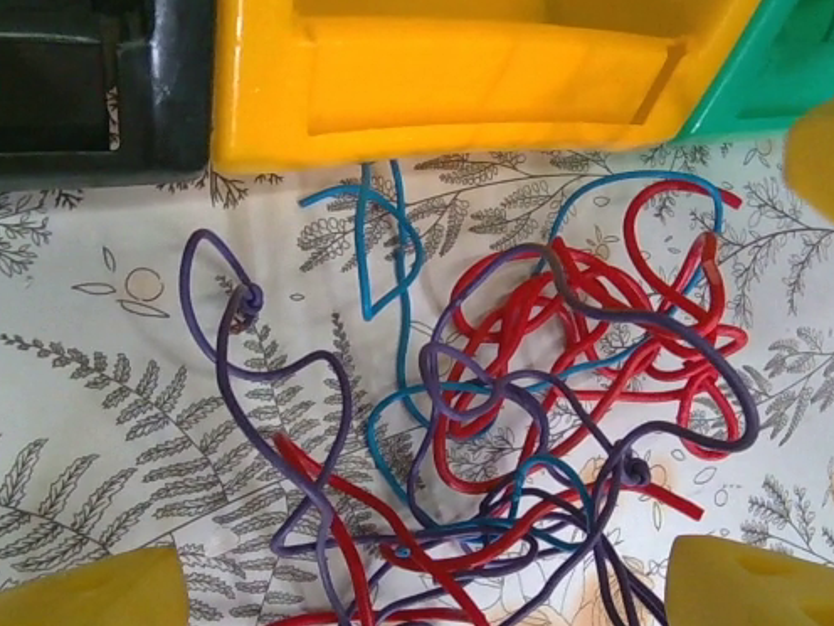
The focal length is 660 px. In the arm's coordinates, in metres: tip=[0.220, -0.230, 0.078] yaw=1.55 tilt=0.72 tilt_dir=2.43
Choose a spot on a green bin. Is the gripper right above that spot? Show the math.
Green bin: pixel (759, 47)
Where the gripper would land: (286, 507)
Offset right in the picture ≈ 0.099 m
Offset up in the picture ≈ 0.107 m
Picture right, in the arm's axes = (cos(yaw), sin(yaw)) = (cos(1.55), sin(1.55)) = (0.021, 1.000)
Picture up, in the arm's axes = (-sin(yaw), cos(yaw)) = (-1.000, 0.021)
Move = offset right × picture right + offset up × picture up = 0.099 × (0.021, 1.000) + 0.107 × (-1.000, 0.021) = (-0.105, 0.101) m
New position = tip + move = (0.220, -0.230) + (-0.105, 0.101) = (0.115, -0.129) m
Distance to move = √((-0.105)² + 0.101²) = 0.146 m
Lined up (within 0.02 m)? 0.146 ≥ 0.02, so no
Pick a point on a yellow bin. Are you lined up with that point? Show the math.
Yellow bin: pixel (473, 47)
Where the gripper would land: (286, 507)
Offset right in the picture ≈ 0.021 m
Offset up in the picture ≈ 0.091 m
Picture right, in the arm's axes = (cos(yaw), sin(yaw)) = (cos(1.55), sin(1.55)) = (0.021, 1.000)
Picture up, in the arm's axes = (-sin(yaw), cos(yaw)) = (-1.000, 0.021)
Move = offset right × picture right + offset up × picture up = 0.021 × (0.021, 1.000) + 0.091 × (-1.000, 0.021) = (-0.091, 0.023) m
New position = tip + move = (0.220, -0.230) + (-0.091, 0.023) = (0.129, -0.207) m
Distance to move = √((-0.091)² + 0.023²) = 0.094 m
Lined up (within 0.02 m)? 0.094 ≥ 0.02, so no
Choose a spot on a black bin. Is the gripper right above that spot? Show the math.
Black bin: pixel (19, 47)
Where the gripper would land: (286, 507)
Offset right in the picture ≈ -0.054 m
Offset up in the picture ≈ 0.075 m
Picture right, in the arm's axes = (cos(yaw), sin(yaw)) = (cos(1.55), sin(1.55)) = (0.021, 1.000)
Picture up, in the arm's axes = (-sin(yaw), cos(yaw)) = (-1.000, 0.021)
Move = offset right × picture right + offset up × picture up = -0.054 × (0.021, 1.000) + 0.075 × (-1.000, 0.021) = (-0.076, -0.052) m
New position = tip + move = (0.220, -0.230) + (-0.076, -0.052) = (0.144, -0.282) m
Distance to move = √((-0.076)² + (-0.052)²) = 0.092 m
Lined up (within 0.02 m)? 0.092 ≥ 0.02, so no
